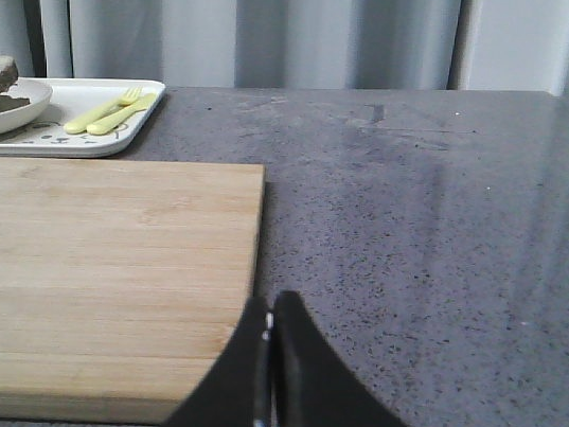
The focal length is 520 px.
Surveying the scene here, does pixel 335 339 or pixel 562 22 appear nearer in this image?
pixel 335 339

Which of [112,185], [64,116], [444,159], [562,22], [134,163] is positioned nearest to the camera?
[112,185]

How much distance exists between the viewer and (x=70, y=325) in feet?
0.751

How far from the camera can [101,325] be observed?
22.9 centimetres

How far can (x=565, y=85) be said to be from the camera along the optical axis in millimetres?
702

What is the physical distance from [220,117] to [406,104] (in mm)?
233

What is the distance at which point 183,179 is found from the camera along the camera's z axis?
375 millimetres

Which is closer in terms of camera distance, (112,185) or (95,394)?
(95,394)

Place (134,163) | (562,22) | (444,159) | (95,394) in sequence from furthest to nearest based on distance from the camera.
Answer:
(562,22) → (444,159) → (134,163) → (95,394)

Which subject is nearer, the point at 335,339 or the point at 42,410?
the point at 42,410

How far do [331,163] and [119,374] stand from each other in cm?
29.5

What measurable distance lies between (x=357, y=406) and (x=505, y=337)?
211 mm

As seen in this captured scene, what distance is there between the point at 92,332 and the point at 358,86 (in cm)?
59.8

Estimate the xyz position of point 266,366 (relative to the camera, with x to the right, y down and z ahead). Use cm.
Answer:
(-0.3, 2.4, 8.5)

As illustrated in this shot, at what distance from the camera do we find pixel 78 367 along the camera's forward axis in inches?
8.17

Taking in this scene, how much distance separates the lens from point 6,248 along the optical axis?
285 mm

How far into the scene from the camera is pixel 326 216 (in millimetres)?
366

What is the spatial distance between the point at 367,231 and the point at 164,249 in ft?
0.444

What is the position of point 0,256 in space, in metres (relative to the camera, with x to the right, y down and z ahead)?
(-0.151, 0.023, 0.277)

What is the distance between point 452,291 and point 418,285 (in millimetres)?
18

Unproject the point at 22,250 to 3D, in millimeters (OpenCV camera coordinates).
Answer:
(-143, 20, 283)

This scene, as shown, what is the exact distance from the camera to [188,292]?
0.826 ft

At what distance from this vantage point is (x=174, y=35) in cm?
73.6
